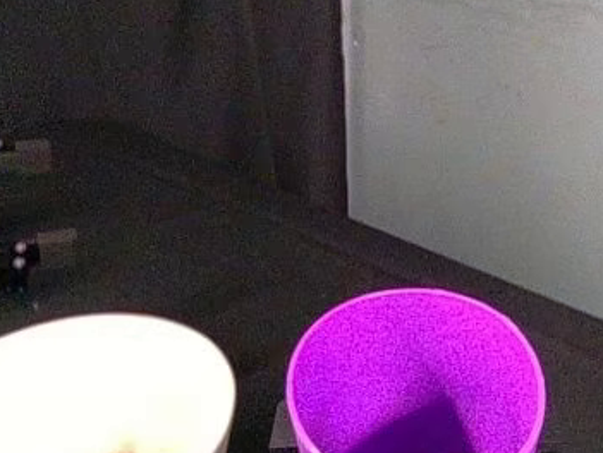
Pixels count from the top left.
The camera's distance to the cup at (414, 405) comes out to 16.8 cm.
Comparing how far point (2, 268) and point (531, 313) are from the camera, the nearer is point (2, 268).
Comparing point (270, 390) and point (169, 38), the smaller distance from the camera belongs to point (270, 390).
The estimated depth of point (105, 177) from the camera is 69.7 cm.
From the viewpoint of this photo, point (438, 404) is 16.7 cm away.
